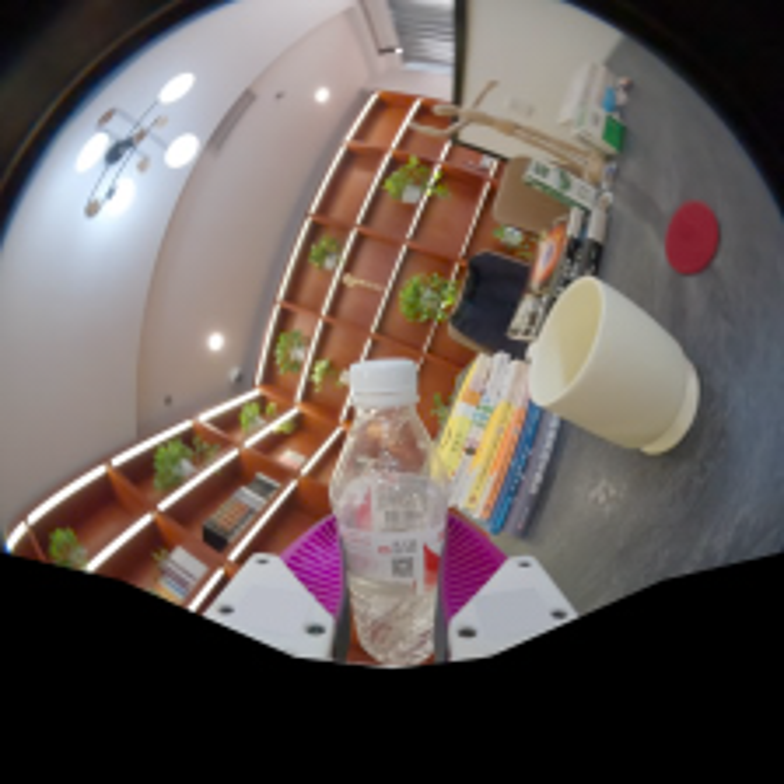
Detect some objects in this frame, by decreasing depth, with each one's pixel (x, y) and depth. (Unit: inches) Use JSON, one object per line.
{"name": "green potted plant", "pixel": [323, 369], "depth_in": 99.9}
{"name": "green potted plant", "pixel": [292, 344], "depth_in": 97.4}
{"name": "wooden bookshelf", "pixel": [355, 250], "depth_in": 94.2}
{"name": "green potted plant", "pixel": [323, 253], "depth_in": 89.9}
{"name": "green potted plant", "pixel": [425, 299], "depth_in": 87.7}
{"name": "green potted plant", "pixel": [250, 418], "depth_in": 86.0}
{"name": "green potted plant", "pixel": [411, 180], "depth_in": 79.8}
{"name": "green potted plant", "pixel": [509, 236], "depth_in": 79.3}
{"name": "green potted plant", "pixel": [201, 449], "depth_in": 58.0}
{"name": "green potted plant", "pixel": [173, 463], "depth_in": 51.3}
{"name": "book", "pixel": [456, 428], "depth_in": 16.6}
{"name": "book", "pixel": [460, 484], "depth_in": 14.8}
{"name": "book", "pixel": [488, 449], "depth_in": 14.4}
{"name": "book", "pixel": [512, 432], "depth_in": 13.9}
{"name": "book", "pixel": [509, 491], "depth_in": 12.6}
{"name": "book", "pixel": [526, 498], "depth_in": 11.8}

